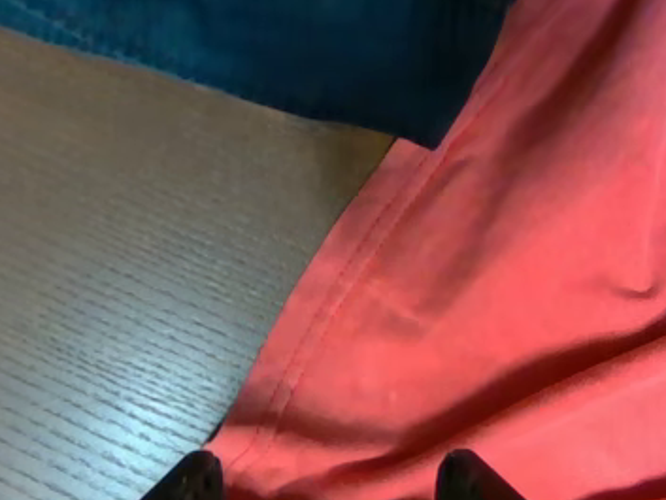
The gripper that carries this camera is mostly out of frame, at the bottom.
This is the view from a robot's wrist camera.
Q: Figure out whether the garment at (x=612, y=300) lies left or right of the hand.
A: I'd say right.
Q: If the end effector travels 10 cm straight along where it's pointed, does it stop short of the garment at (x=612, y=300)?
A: yep
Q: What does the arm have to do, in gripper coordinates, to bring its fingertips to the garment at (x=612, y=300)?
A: Move 10.6 cm to the right, 4.1 cm down and 13.0 cm forward.
